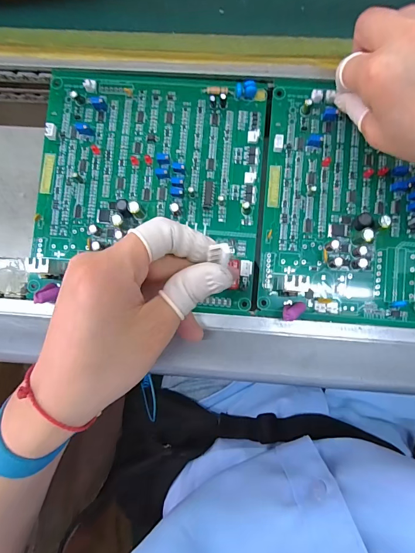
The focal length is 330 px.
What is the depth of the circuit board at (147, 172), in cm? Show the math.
Edge pixels: (211, 78), (210, 311)
Physical span ≈ 18.4 cm
Span in pixels = √((211 - 210)² + (311 - 78)²) = 233 px
Depth = focal length · physical span / span in pixels = 330 · 18.4 / 233 = 26.1 cm
